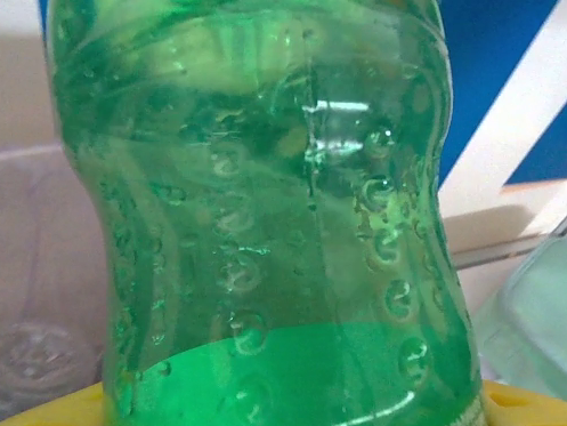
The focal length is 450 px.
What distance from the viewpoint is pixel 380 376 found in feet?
0.204

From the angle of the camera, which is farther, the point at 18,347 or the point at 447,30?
the point at 447,30

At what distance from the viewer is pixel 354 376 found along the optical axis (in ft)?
0.202

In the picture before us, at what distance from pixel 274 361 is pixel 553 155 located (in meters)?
0.671

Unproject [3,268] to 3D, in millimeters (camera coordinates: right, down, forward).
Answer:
(-142, 29, 233)

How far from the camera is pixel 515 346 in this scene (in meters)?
0.498

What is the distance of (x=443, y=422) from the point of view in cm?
6.1

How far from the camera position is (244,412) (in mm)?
60

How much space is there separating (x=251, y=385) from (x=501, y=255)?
757 millimetres

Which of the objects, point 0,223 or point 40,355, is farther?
point 40,355

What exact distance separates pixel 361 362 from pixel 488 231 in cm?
71.2

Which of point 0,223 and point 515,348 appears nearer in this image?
point 0,223

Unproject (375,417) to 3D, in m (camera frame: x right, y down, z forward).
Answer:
(0.012, 0.028, 0.059)

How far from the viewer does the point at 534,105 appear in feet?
1.654

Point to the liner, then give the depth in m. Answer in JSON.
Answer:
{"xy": [11, 256], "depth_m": 0.232}

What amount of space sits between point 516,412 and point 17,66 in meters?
0.308

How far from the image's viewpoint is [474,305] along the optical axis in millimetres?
612

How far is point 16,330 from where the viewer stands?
0.854 ft
